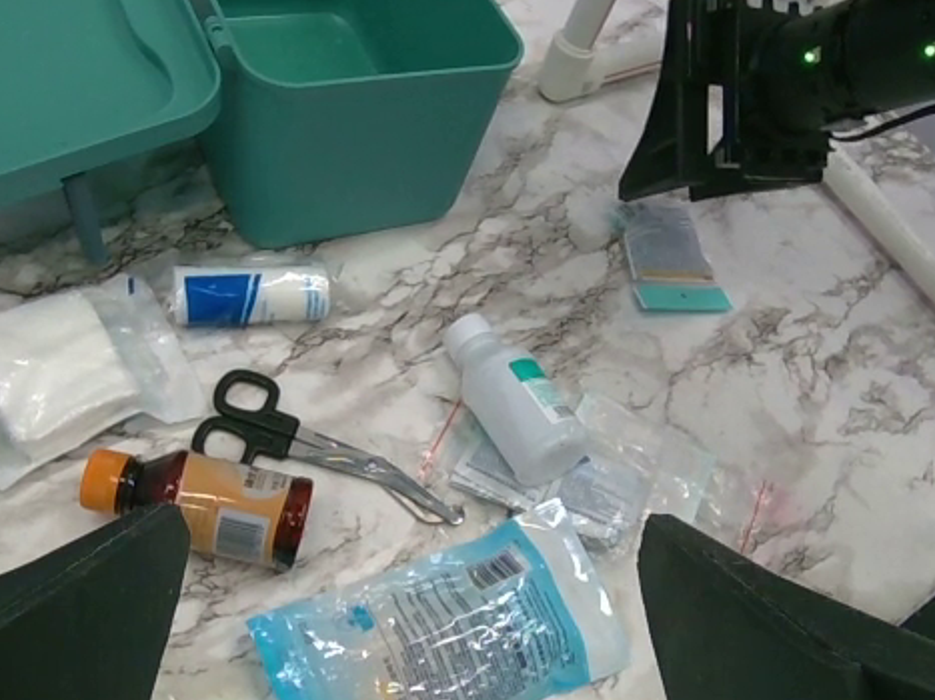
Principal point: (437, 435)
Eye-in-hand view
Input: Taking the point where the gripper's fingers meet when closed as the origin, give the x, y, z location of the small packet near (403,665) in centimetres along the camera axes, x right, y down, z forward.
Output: (-1.0, 8.7, 21.3)
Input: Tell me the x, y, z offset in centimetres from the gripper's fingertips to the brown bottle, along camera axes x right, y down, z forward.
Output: (-8.0, 1.5, 19.7)
